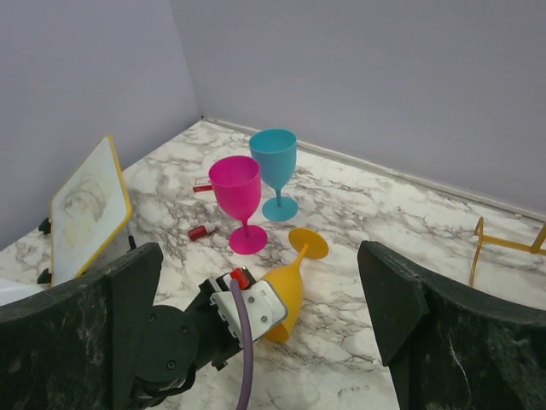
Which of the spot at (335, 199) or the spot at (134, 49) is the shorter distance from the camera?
The spot at (335, 199) is nearer.
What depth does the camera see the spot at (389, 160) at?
Roughly 76.8 centimeters.
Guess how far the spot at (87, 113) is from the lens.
Looks like 78.2 centimeters.
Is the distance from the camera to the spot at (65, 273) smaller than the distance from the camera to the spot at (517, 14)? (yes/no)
no
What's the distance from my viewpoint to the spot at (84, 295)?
The spot at (84, 295) sits about 8.7 centimeters away.
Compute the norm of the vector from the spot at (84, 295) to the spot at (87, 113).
approx 83.2 centimeters
